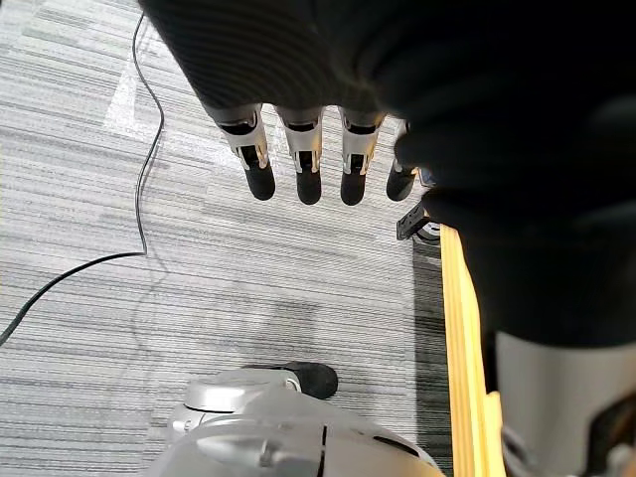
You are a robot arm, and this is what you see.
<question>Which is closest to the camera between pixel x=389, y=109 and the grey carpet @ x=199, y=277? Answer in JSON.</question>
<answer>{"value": "pixel x=389, y=109"}</answer>
